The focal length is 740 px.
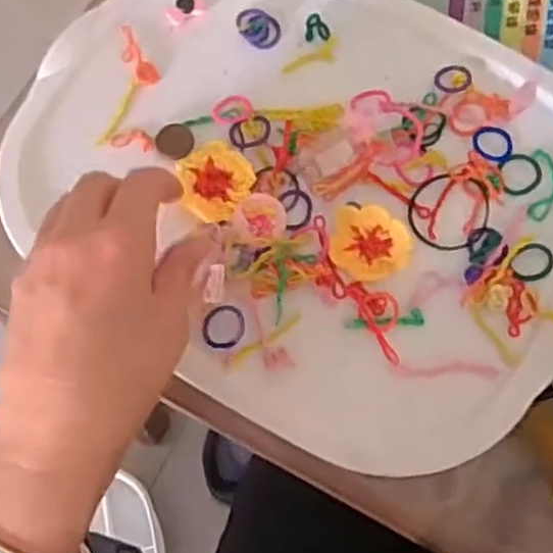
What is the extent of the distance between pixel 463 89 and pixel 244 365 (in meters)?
0.191

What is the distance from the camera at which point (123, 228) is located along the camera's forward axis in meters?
0.293

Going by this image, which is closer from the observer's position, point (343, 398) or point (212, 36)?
point (343, 398)

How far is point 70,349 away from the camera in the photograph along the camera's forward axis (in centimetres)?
27.8

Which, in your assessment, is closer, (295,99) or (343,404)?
(343,404)

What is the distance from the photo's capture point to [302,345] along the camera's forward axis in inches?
14.34

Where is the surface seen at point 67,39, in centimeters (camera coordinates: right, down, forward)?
(-12.0, -13.7, 41.8)

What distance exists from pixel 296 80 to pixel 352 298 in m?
0.130

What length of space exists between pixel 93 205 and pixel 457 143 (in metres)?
0.198

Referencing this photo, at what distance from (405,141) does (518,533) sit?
0.204 metres

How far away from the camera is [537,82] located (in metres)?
0.398

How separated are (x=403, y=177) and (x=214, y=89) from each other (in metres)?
0.118

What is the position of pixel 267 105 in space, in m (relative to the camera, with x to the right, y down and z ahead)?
(-0.005, -0.096, 0.409)

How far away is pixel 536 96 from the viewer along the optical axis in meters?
0.397

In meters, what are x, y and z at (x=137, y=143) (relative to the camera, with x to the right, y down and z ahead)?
(-0.077, -0.073, 0.401)

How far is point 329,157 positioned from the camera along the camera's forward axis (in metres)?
0.386

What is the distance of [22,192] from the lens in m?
0.393

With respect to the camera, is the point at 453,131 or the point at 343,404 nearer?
the point at 343,404

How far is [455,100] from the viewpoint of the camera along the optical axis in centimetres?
40.0

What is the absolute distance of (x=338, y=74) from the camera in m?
0.410

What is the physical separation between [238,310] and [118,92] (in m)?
0.145
